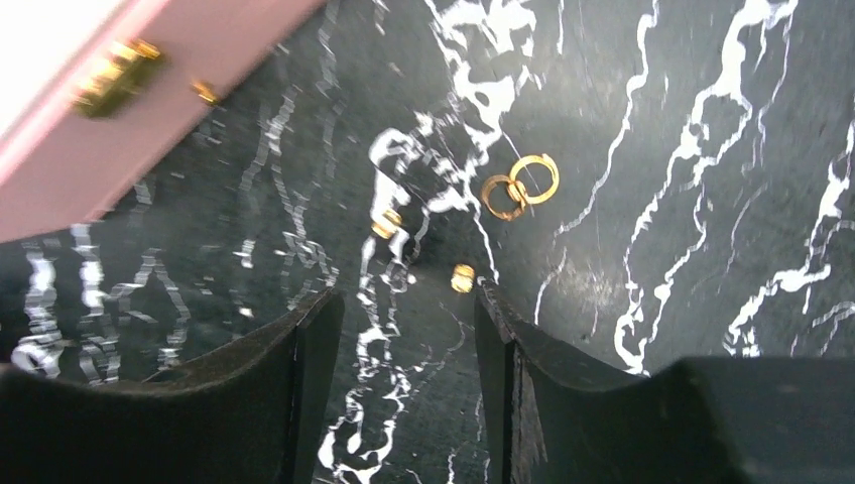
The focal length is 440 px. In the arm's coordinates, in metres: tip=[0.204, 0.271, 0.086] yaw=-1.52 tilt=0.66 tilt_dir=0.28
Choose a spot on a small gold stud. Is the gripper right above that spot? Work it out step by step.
Small gold stud: pixel (464, 272)
Spot straight below the gripper: (436, 247)
Gap right in the image ≈ 0.014 m
Gap up in the image ≈ -0.013 m
Image right, in the arm's axes = (cos(yaw), sin(yaw)) = (cos(-1.52), sin(-1.52)) = (0.051, -0.999)
Image up, in the arm's axes = (-sin(yaw), cos(yaw)) = (0.999, 0.051)
Move = gap right × image right + gap up × image up = 0.014 × (0.051, -0.999) + (-0.013) × (0.999, 0.051) = (-0.012, -0.015) m
Target = tip + move = (0.204, 0.271) + (-0.012, -0.015) = (0.192, 0.256) m
Distance to move = √((-0.012)² + (-0.015)²) = 0.019 m
Lined up (within 0.02 m)? 0.019 < 0.02, so yes
